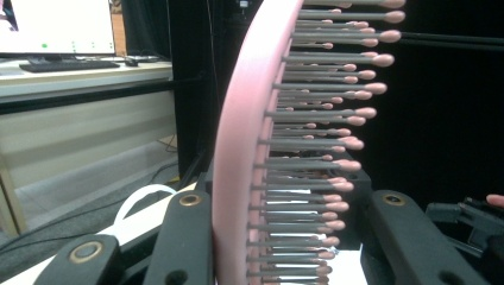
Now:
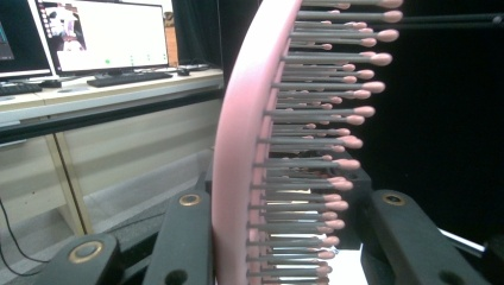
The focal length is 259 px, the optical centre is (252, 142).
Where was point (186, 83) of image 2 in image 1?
[134, 74]
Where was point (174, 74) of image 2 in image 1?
[121, 64]
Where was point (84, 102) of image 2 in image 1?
[18, 88]
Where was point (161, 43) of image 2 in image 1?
[106, 31]
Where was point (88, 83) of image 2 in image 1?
[21, 67]
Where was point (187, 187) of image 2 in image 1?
[134, 179]
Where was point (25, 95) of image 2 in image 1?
out of view
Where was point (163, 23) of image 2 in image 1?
[109, 9]
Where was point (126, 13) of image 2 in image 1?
out of view
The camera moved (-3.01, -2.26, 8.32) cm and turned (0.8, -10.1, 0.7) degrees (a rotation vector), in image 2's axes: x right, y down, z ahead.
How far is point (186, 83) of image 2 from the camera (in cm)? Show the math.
Same point in image 1: (134, 74)
Lens distortion: small
Without the rotation = (134, 74) rotated by (-0.8, 10.1, -0.7) degrees = (185, 83)
Parallax in x = 185 - 186 = -1 px, too small to triangulate
Depth ≈ 147.2 cm
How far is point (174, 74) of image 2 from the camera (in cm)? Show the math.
Same point in image 1: (121, 64)
Lens distortion: small
Without the rotation = (121, 64) rotated by (-0.8, 10.1, -0.7) degrees = (174, 74)
Parallax in x = 174 - 174 = 0 px, too small to triangulate
Depth ≈ 160.0 cm
